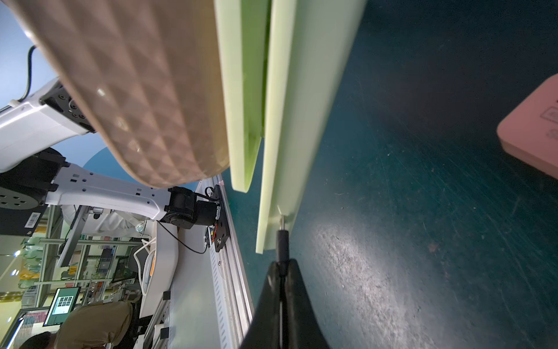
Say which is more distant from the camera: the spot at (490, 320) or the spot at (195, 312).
The spot at (195, 312).
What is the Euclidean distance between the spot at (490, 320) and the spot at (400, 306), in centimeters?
~6.0 cm.
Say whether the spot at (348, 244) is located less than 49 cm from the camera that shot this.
Yes.
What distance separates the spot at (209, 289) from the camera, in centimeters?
~52.2 cm.
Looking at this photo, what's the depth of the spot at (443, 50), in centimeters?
~20.5 cm.
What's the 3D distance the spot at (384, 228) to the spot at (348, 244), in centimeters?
~4.9 cm.
